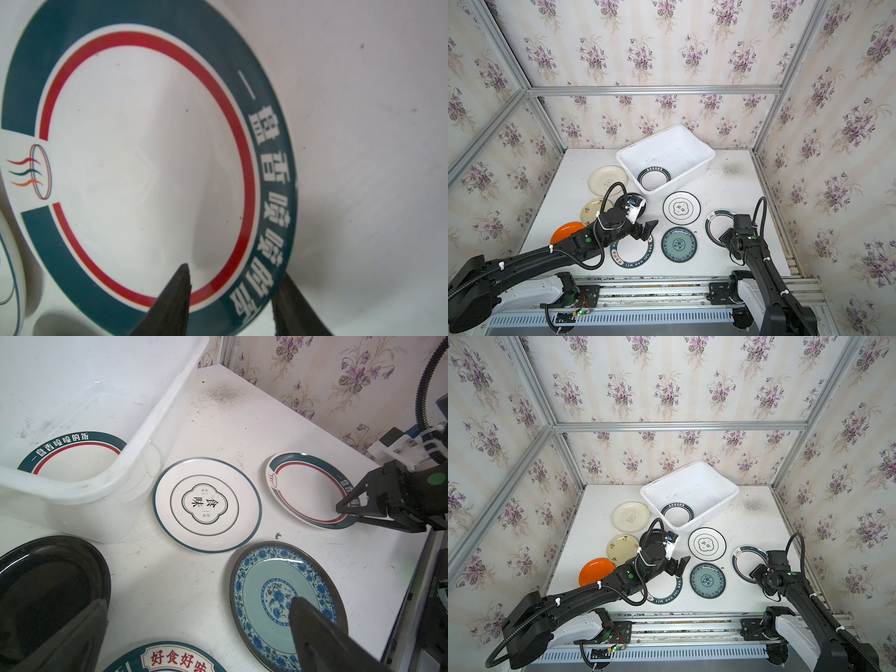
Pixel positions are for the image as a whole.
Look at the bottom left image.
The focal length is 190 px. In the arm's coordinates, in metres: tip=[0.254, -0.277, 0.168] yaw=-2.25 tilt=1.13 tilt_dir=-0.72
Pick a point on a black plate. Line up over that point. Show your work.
Black plate: at (22, 592)
Where the gripper would land: (185, 638)
Error right in the image: about -0.190 m
Error up in the image: about 0.039 m
Image right, in the arm's axes = (cos(yaw), sin(yaw)) = (cos(-2.25), sin(-2.25)) = (-0.628, -0.778)
Image up, in the arm's axes = (-sin(yaw), cos(yaw)) = (0.778, -0.628)
Move = error right * image right + error up * image up = -0.190 * (-0.628, -0.778) + 0.039 * (0.778, -0.628) = (0.150, 0.123) m
Goal = tip + move = (0.254, -0.277) + (0.150, 0.123) = (0.404, -0.154) m
Distance to move = sqrt(0.150^2 + 0.123^2) = 0.194 m
Lined up already (within 0.02 m)? 0.194 >= 0.02, so no
